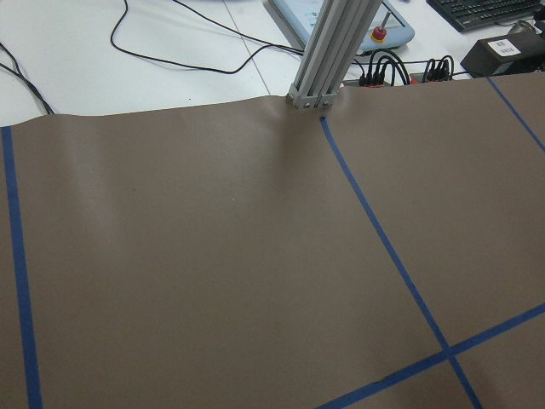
Would you say the surface at (462, 277) lies more than 10 in from where the camera is? Return a boolean.
=> true
Range to the surface at (542, 329)? (in inches) Leave out the unit.
=> 19.4
Order the surface at (466, 218) and the surface at (154, 293) by distance to the camera: which is closest?
=> surface at (154, 293)
Find the distance between the surface at (266, 292) and the camera. (in inches) Leave out the unit.
=> 16.9
From the camera, how far is the surface at (94, 59)? (in inches) Leave out the unit.
=> 26.9
